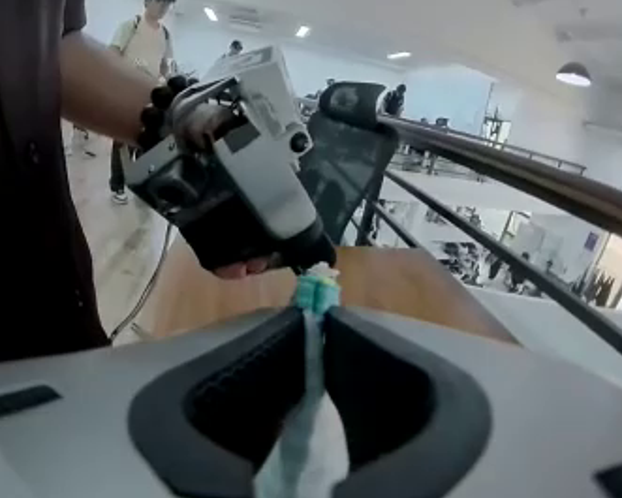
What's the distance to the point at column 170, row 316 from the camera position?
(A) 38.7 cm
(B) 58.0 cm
A
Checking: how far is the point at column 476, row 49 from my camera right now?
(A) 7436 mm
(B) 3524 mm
B
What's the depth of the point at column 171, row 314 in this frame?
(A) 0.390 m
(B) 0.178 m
A
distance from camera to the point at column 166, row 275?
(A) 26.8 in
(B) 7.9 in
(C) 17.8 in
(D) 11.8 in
C
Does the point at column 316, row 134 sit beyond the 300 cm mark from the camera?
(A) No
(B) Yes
A
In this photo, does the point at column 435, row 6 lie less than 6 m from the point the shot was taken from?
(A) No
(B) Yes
B
